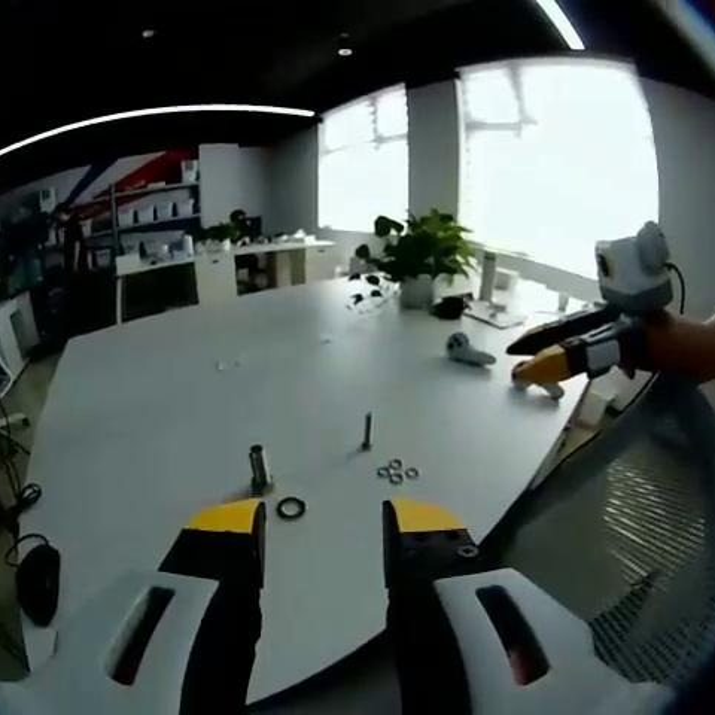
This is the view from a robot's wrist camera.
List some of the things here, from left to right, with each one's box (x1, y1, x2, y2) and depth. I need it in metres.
1. green potted plant: [194, 209, 247, 250], 3.166 m
2. metal cylinder: [249, 445, 273, 496], 0.354 m
3. green potted plant: [372, 209, 475, 308], 0.937 m

